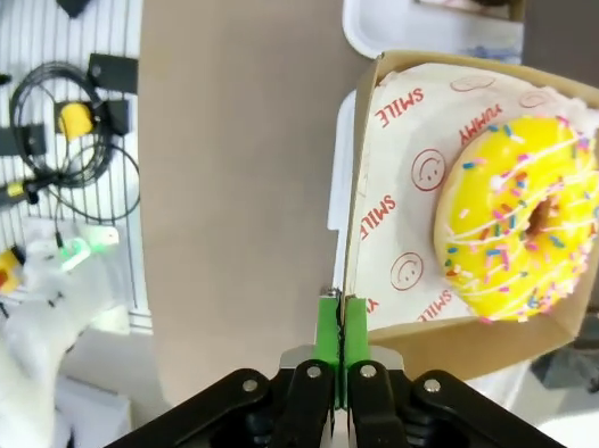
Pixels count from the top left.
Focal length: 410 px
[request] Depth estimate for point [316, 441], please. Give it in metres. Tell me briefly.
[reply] Looks like 0.079 m.
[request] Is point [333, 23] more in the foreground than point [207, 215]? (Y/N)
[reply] Y.
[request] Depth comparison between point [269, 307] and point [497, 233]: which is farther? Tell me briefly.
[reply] Point [269, 307] is further away.
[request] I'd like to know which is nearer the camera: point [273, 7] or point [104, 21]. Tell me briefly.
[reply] That would be point [273, 7].
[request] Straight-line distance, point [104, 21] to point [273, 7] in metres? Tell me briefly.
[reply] Looks like 0.340 m.
